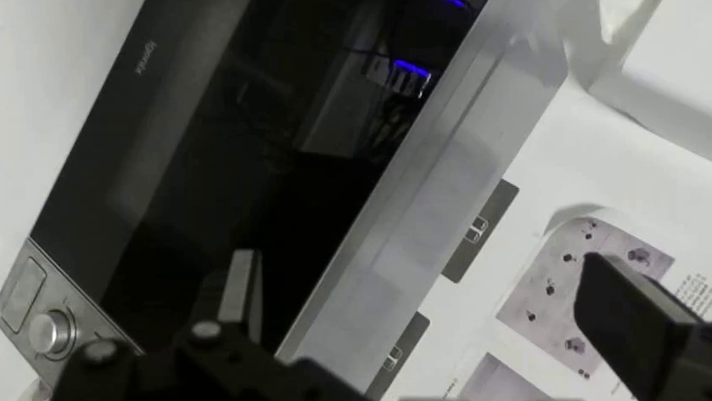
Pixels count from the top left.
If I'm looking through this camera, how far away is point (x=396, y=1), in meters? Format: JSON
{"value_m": 0.374}
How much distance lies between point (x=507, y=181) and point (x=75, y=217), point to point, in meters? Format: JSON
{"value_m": 0.492}
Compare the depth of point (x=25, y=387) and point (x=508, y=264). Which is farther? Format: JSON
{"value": "point (x=508, y=264)"}
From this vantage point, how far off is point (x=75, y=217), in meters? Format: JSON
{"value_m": 0.461}
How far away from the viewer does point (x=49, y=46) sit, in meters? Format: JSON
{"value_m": 0.440}
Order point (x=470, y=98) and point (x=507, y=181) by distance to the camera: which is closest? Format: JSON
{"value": "point (x=470, y=98)"}
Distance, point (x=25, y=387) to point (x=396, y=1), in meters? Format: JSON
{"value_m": 0.518}
